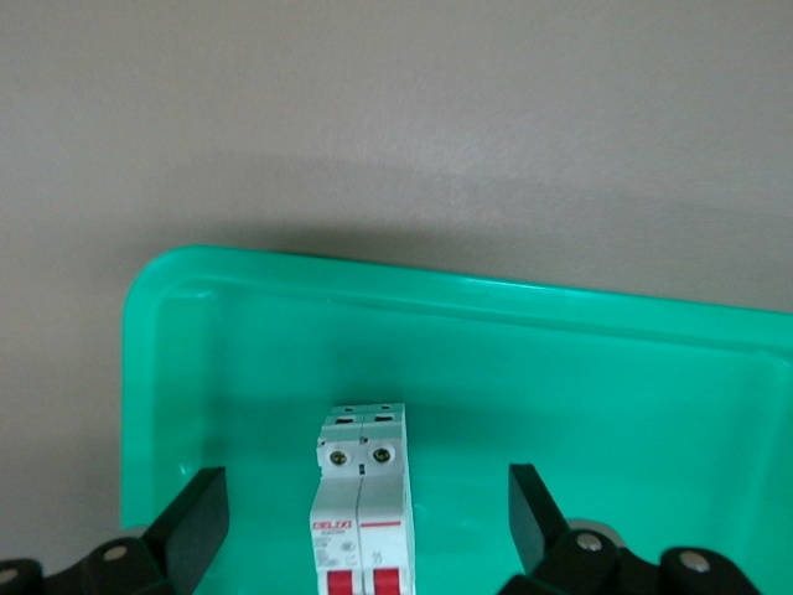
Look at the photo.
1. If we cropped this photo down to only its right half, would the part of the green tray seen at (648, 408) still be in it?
yes
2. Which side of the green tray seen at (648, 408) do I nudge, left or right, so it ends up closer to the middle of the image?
right
